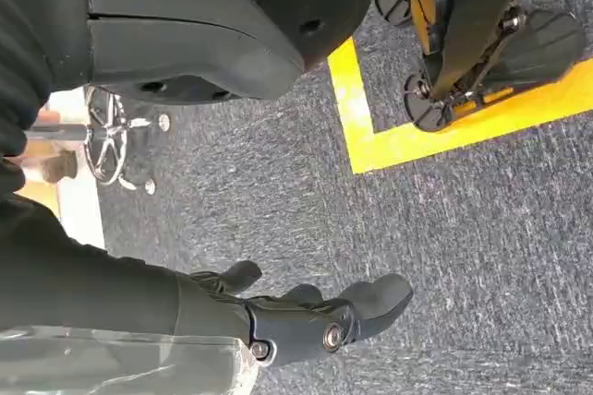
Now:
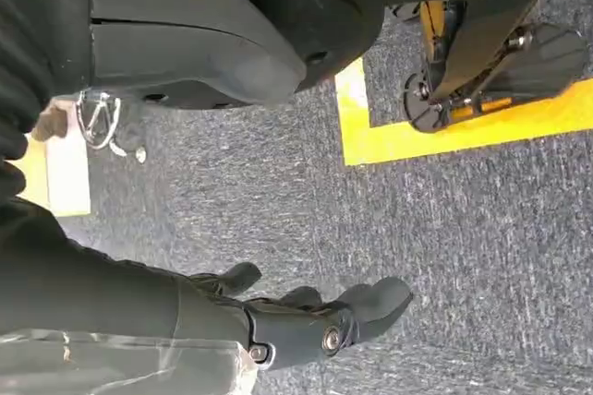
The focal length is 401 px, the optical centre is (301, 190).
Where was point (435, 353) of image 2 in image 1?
[466, 358]
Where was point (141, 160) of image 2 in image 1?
[151, 192]
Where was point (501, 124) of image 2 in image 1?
[505, 114]
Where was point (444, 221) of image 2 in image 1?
[459, 218]
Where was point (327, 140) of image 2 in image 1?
[332, 151]
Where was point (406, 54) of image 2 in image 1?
[403, 57]
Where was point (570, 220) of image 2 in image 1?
[589, 203]
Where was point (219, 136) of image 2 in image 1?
[225, 159]
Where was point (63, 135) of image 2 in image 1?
[73, 175]
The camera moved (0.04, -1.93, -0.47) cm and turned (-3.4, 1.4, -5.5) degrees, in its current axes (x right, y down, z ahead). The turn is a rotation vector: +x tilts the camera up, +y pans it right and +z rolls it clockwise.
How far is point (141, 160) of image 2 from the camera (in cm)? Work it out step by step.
Match in image 1: (151, 192)
Lens distortion: small
Without the rotation = (151, 192) rotated by (3.4, -1.4, 5.5) degrees = (141, 153)
Shift in y = 153 − 160 = -7 px, too small to triangulate
Estimated depth ≈ 114.3 cm
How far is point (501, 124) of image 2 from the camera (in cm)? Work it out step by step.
Match in image 1: (505, 114)
Lens distortion: small
Without the rotation = (505, 114) rotated by (3.4, -1.4, 5.5) degrees = (503, 110)
Shift in y = 110 − 124 = -14 px
Pixels from centre = 110 − 190 = -80 px
Depth = (focal length × move down − pixels from centre × move ahead) / shift = (401 × (-1.93) − (-80) × (-0.47)) / (-14) = (-773.93 − 37.6) / (-14) = -811.53 / (-14) = 58.0 cm
